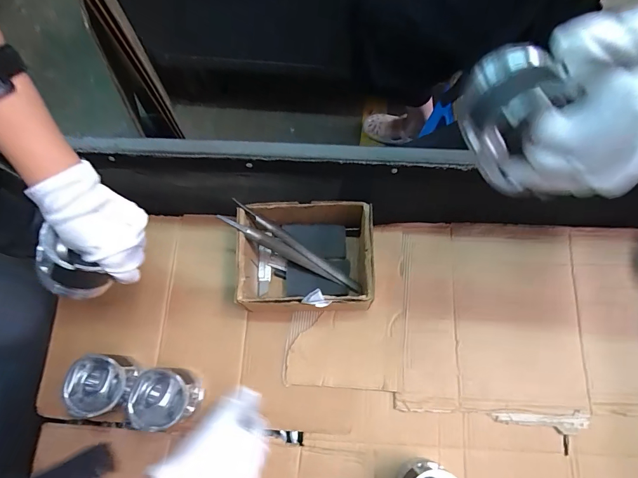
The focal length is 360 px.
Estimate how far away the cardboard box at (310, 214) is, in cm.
56.6
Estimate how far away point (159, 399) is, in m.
0.501
